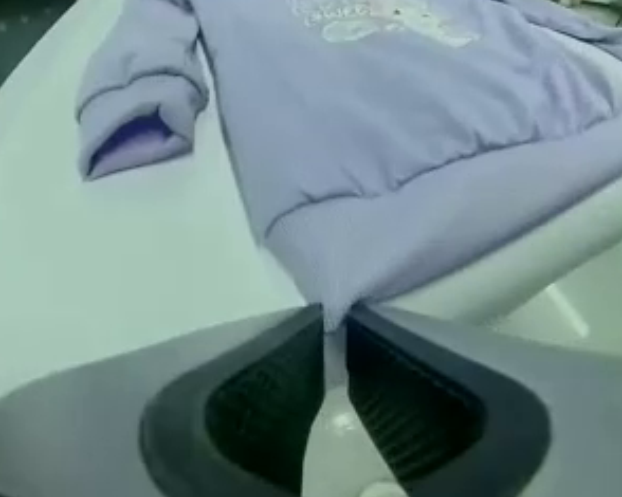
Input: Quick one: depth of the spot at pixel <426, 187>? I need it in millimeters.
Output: 159 millimeters
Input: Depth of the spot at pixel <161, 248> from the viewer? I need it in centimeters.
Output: 14.1 centimeters
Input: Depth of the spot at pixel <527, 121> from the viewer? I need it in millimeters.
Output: 185 millimeters
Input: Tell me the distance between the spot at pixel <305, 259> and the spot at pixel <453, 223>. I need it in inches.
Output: 2.8 inches
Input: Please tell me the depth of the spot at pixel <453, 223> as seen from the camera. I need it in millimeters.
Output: 145 millimeters
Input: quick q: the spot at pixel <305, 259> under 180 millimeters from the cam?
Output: yes
